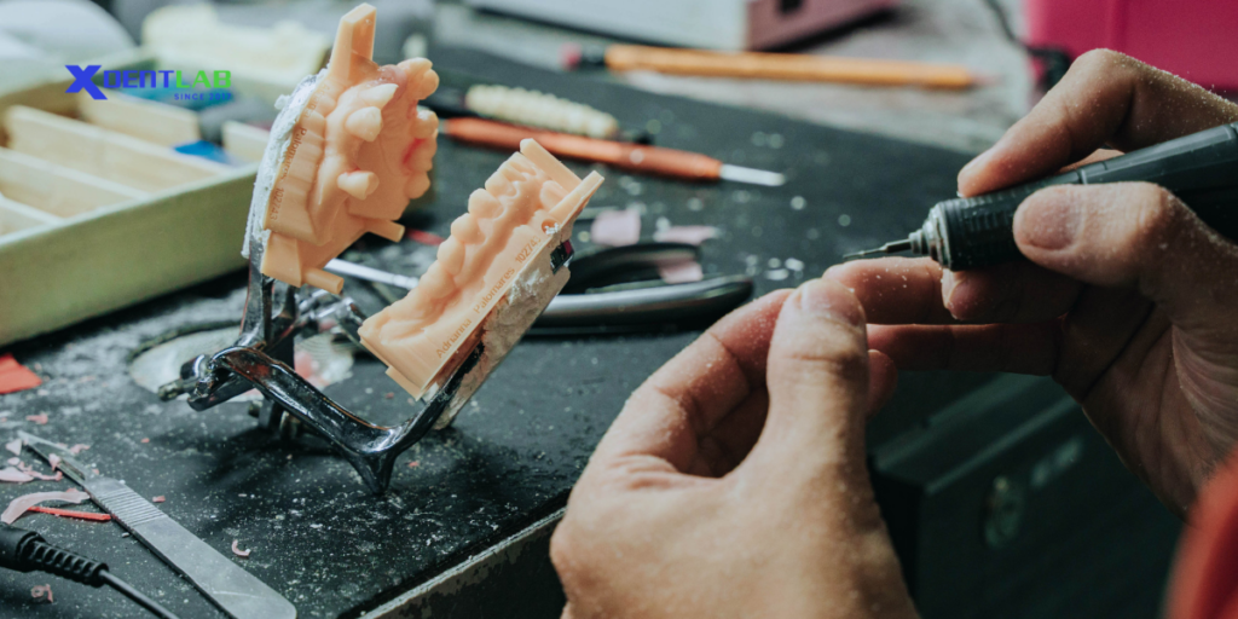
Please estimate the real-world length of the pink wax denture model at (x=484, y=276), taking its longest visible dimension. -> I make the pink wax denture model at (x=484, y=276) about 7.0 cm.
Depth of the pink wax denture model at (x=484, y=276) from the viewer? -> 30.0 cm or so.
